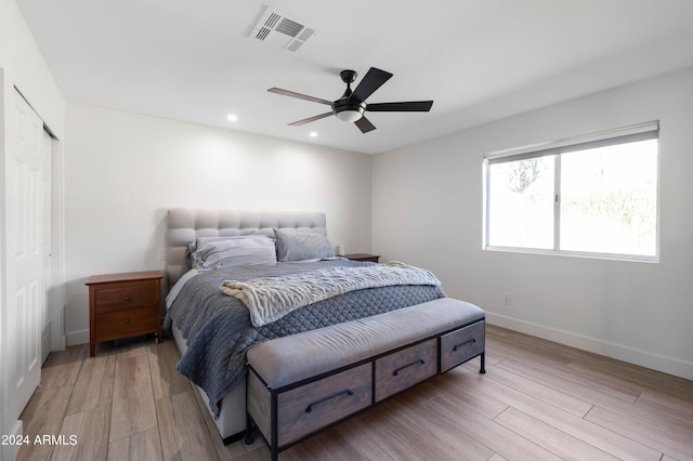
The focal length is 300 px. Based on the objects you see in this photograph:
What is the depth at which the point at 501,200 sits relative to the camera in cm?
363

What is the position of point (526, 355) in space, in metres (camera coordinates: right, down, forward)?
(1.64, 1.14, 2.72)

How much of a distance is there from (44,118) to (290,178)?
2473mm

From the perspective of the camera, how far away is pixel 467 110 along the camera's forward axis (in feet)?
10.3

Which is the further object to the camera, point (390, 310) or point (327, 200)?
point (327, 200)

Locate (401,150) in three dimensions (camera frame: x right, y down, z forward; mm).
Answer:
(852, -1240, 4668)

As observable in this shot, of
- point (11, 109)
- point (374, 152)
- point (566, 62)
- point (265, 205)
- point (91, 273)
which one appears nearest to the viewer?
point (11, 109)

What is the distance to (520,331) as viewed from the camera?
10.7ft

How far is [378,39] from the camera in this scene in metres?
1.93

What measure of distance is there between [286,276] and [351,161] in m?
3.02

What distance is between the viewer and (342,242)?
485 centimetres

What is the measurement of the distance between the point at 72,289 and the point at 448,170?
4375 mm

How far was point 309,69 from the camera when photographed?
229cm

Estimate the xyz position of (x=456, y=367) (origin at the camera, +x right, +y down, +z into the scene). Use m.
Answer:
(0.85, 1.06, 2.32)

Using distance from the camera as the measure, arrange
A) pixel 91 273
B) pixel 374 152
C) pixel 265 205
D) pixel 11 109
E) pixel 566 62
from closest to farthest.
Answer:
pixel 11 109, pixel 566 62, pixel 91 273, pixel 265 205, pixel 374 152

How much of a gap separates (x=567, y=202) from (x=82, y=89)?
469cm

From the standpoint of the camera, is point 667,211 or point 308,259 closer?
point 667,211

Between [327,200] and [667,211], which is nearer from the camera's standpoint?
[667,211]

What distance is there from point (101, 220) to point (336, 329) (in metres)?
2.79

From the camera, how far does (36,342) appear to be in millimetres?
2137

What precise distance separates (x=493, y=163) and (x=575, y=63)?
4.78ft

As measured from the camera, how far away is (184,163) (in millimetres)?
3434

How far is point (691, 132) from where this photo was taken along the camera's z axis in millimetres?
2291
